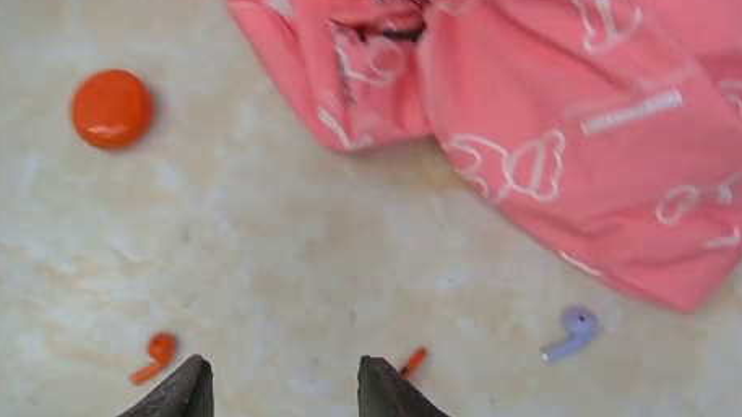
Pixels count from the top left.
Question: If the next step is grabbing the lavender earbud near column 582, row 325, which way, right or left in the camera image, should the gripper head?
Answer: right

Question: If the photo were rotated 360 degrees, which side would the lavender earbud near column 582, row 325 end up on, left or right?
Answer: right

